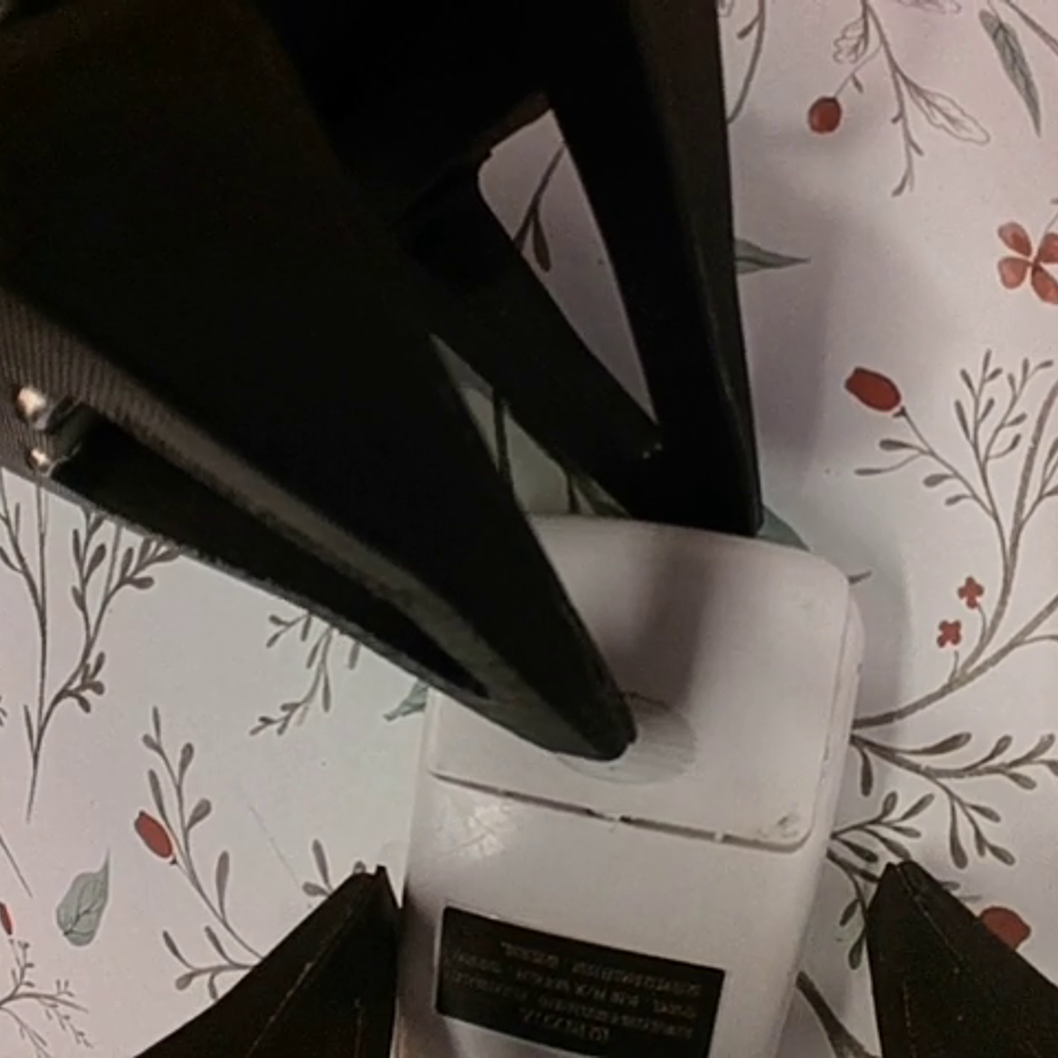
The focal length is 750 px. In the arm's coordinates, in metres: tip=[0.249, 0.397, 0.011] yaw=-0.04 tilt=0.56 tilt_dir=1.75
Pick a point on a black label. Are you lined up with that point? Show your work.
Black label: at (576, 986)
Spot straight below the gripper: (632, 912)
Offset right in the picture ≈ -0.006 m
Offset up in the picture ≈ -0.006 m
Picture right, in the arm's axes = (cos(yaw), sin(yaw)) = (cos(-0.04), sin(-0.04)) = (0.999, -0.040)
Picture up, in the arm's axes = (-sin(yaw), cos(yaw)) = (0.040, 0.999)
Move = offset right * picture right + offset up * picture up = -0.006 * (0.999, -0.040) + (-0.006) * (0.040, 0.999) = (-0.006, -0.006) m
Target = tip + move = (0.249, 0.397) + (-0.006, -0.006) = (0.243, 0.391) m
Distance to move = sqrt((-0.006)^2 + (-0.006)^2) = 0.008 m
Lined up (within 0.02 m)? 0.008 < 0.02, so yes
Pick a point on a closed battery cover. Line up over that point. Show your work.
Closed battery cover: at (763, 662)
Spot straight below the gripper: (632, 912)
Offset right in the picture ≈ 0.018 m
Offset up in the picture ≈ 0.036 m
Picture right, in the arm's axes = (cos(yaw), sin(yaw)) = (cos(-0.04), sin(-0.04)) = (0.999, -0.040)
Picture up, in the arm's axes = (-sin(yaw), cos(yaw)) = (0.040, 0.999)
Move = offset right * picture right + offset up * picture up = 0.018 * (0.999, -0.040) + 0.036 * (0.040, 0.999) = (0.019, 0.035) m
Target = tip + move = (0.249, 0.397) + (0.019, 0.035) = (0.268, 0.432) m
Distance to move = sqrt(0.019^2 + 0.035^2) = 0.040 m
Lined up before moving (within 0.02 m)? 0.040 >= 0.02, so no
